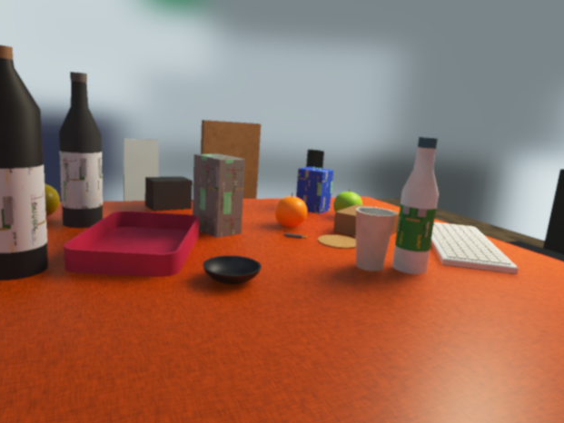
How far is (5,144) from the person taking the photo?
548mm

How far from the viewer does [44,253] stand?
0.62 meters

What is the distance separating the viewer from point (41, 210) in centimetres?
60.6

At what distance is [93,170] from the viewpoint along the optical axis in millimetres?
841

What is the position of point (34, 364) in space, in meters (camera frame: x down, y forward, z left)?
(0.146, 0.406, 0.236)

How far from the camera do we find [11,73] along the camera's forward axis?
21.89 inches

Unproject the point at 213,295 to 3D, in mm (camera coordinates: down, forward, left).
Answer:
(116, 587, 94)

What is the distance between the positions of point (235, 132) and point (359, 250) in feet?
7.16

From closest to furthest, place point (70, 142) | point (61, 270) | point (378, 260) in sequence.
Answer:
point (61, 270), point (378, 260), point (70, 142)

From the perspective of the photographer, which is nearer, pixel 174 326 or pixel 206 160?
pixel 174 326

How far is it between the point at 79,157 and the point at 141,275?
0.33 m

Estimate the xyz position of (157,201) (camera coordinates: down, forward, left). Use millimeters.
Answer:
(-25, 1029, 302)

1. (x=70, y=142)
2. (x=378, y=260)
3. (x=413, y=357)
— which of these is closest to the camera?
(x=413, y=357)

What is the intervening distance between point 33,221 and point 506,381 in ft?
2.03

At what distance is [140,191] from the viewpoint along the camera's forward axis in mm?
2694

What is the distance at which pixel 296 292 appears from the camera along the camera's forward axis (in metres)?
0.62

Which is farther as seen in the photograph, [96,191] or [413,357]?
[96,191]

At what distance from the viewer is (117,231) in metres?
0.84

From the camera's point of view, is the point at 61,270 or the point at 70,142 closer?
the point at 61,270

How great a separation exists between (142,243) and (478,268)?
0.61 metres

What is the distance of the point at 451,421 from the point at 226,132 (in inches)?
100.14

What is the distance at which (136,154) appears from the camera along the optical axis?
2634mm

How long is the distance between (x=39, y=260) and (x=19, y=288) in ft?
0.19
